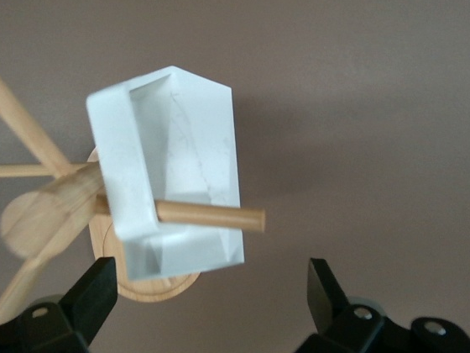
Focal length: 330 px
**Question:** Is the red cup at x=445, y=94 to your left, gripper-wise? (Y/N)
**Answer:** There isn't a red cup in this view.

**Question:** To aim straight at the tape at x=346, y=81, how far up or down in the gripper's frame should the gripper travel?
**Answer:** No tape in view, so I can't say.

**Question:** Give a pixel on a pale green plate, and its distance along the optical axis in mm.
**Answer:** I don't see the pale green plate anywhere in the frame.

